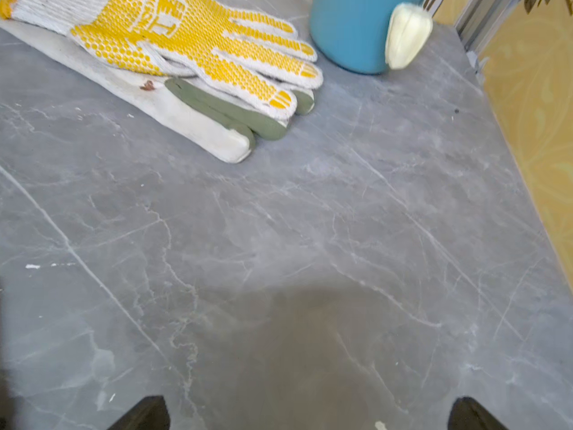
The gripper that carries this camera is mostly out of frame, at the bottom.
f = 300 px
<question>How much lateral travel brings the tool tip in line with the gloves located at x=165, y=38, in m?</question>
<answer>0.109 m left.</answer>
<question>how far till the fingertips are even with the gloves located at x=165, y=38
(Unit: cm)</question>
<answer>21.5 cm.</answer>
